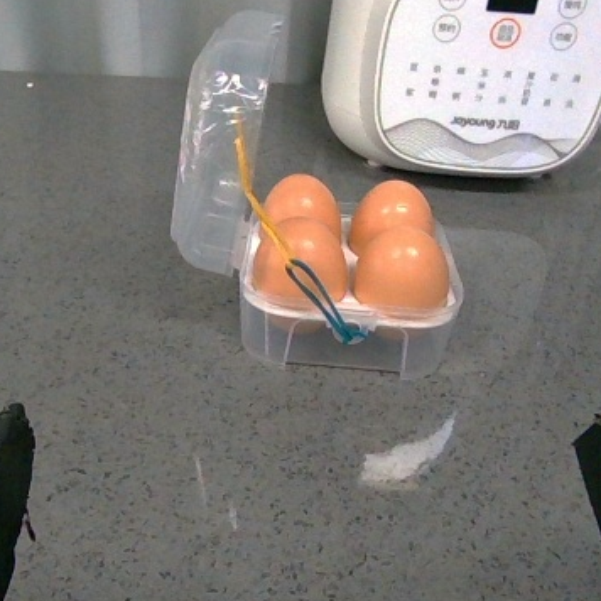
Question: Does the box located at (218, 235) lie on the left-hand or right-hand side of the gripper?
A) right
B) left
Answer: B)

Question: Robot, how far forward along the approach axis is the box from your fingertips?
A) 2.2 inches
B) 4.0 inches
C) 13.6 inches
D) 7.4 inches
Answer: D)

